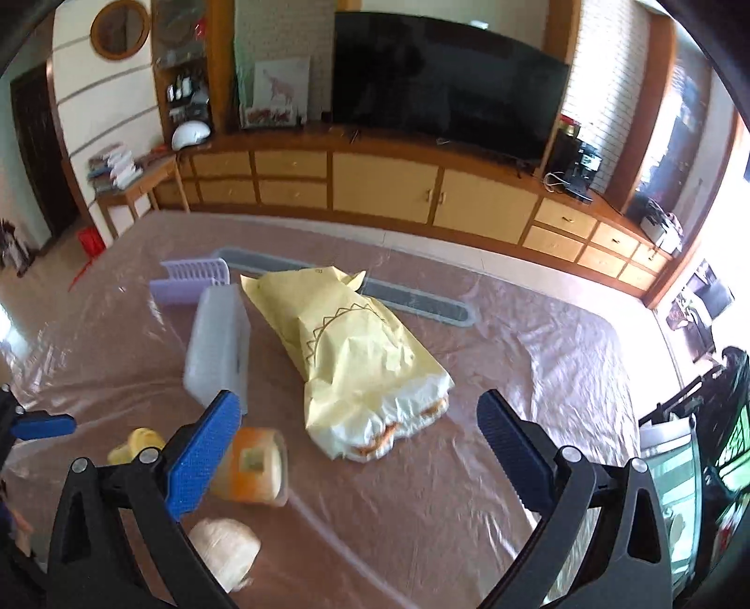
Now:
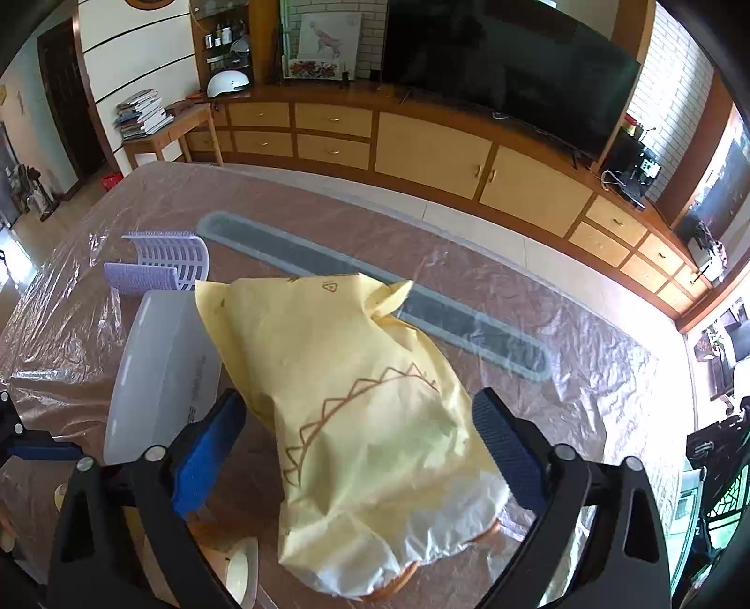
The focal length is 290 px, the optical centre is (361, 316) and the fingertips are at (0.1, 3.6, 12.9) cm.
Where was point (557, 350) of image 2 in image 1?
[477, 306]
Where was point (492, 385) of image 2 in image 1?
[428, 331]
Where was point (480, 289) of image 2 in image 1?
[414, 276]
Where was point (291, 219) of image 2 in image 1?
[277, 248]
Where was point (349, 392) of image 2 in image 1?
[335, 314]
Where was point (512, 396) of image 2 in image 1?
[444, 336]
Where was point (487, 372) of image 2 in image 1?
[424, 323]
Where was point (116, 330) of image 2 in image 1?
[162, 327]
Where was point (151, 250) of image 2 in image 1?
[181, 273]
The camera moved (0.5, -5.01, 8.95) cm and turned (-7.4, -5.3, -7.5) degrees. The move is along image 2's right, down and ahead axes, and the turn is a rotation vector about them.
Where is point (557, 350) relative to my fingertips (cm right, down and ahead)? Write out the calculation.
In image 1: (477, 306)
Lens distortion: too large to triangulate
Depth ≈ 16.7 cm
Right of the camera ≈ 13.6 cm
Down from the camera ≈ 2.4 cm
Offset = (right, down, depth) - fingertips = (13.6, 2.4, 16.7) - (0.1, 3.6, 12.9) = (13.5, -1.2, 3.8) cm
If I closed now, would that point be between the fingertips? no
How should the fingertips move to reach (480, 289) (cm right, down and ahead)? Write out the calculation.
In image 1: (414, 276)
Lens distortion: small
With the camera's turn undone = (414, 276) rotated by (7.4, 5.3, 7.5) degrees = (452, 245)
Disparity in y = 245 - 289 = -44 px
Pixels from centre = 245 - 316 = -71 px
Depth = (focal length * move down - pixels from centre * move ahead) / disparity = (290 * (-5.01) - (-71) * 8.95) / (-44) = (-1452.9 - (-635.45)) / (-44) = -817.45 / (-44) = 18.6 cm
Right of the camera ≈ 8.1 cm
Down from the camera ≈ -1.8 cm
Offset = (right, down, depth) - fingertips = (8.1, -1.8, 18.6) - (0.1, 3.6, 12.9) = (8.0, -5.4, 5.7) cm
If I closed now, would that point be between the fingertips? no
